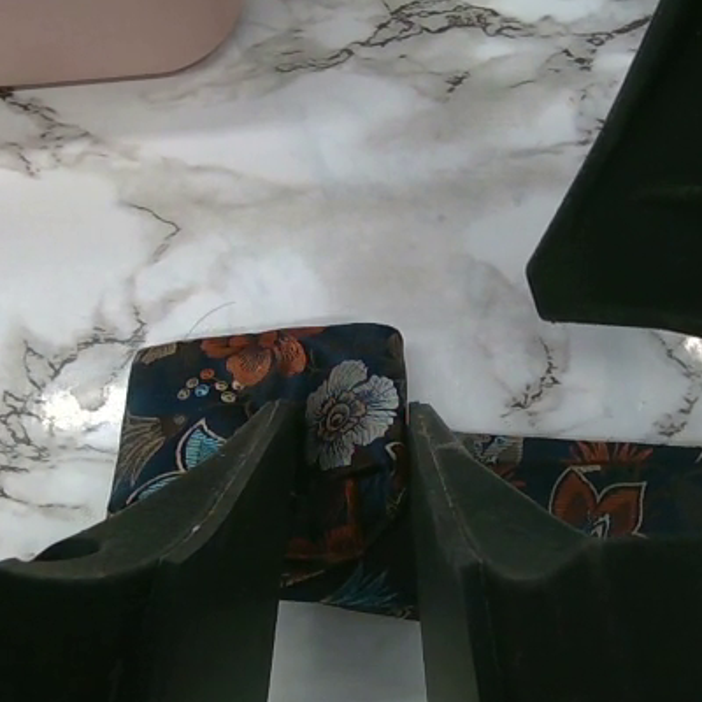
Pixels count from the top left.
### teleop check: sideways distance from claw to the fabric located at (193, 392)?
32 millimetres to the left.

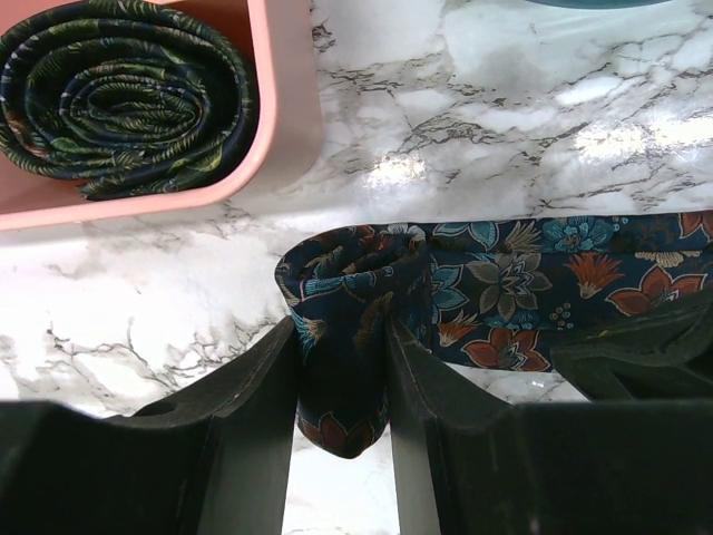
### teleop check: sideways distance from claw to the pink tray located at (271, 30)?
18 millimetres to the left.

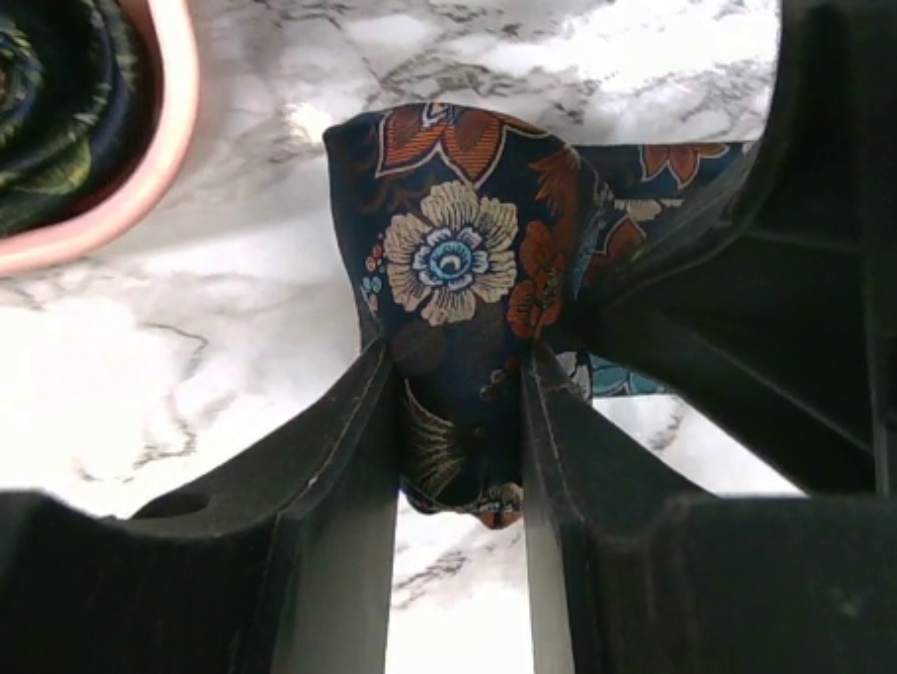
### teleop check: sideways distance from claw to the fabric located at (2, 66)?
82 millimetres to the left.

